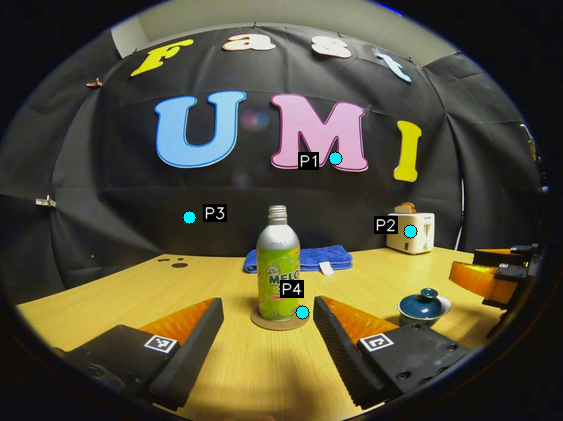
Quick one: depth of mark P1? approximately 58.8 centimeters
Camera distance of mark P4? approximately 25.7 centimeters
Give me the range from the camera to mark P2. approximately 55.2 centimeters
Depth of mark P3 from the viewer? approximately 57.0 centimeters
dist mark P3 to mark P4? approximately 48.9 centimeters
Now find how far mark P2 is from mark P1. approximately 39.7 centimeters
